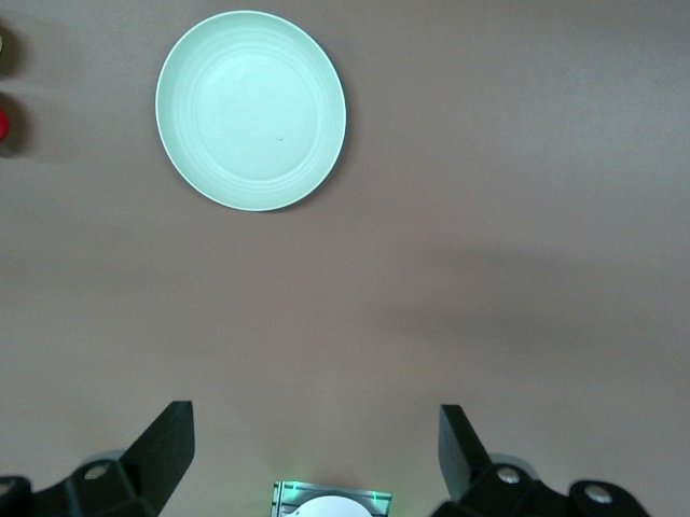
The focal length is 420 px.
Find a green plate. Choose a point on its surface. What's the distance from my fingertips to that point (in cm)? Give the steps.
Where the fingertips would meet: at (320, 412), depth ~ 16.4 cm
Green plate: at (249, 110), depth ~ 50.6 cm
Forward = object depth - fingertip depth = 50.6 - 16.4 = 34.2 cm
Right of the fingertips ~ -10.9 cm
Down from the fingertips ~ -24.2 cm
Distance = sqrt(forward**2 + right**2 + down**2) = sqrt(34.2**2 + (-10.9)**2 + (-24.2)**2) = 43.3 cm
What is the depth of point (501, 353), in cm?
59.9
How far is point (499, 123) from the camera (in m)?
0.515
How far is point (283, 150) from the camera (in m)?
0.518
